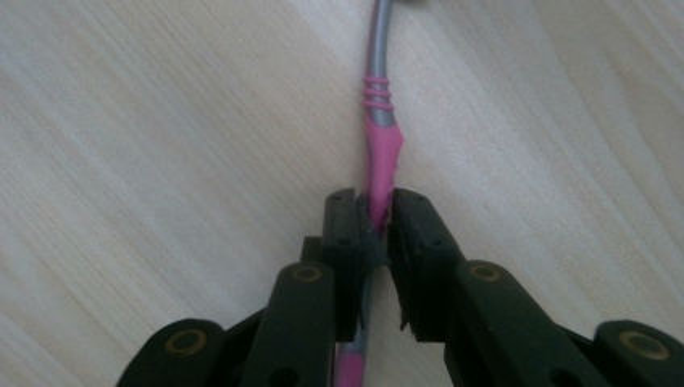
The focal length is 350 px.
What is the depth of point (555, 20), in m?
0.110
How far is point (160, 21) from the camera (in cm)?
11.1
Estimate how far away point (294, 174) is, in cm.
11.7
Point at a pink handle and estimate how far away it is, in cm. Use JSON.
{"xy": [383, 136], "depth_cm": 9.8}
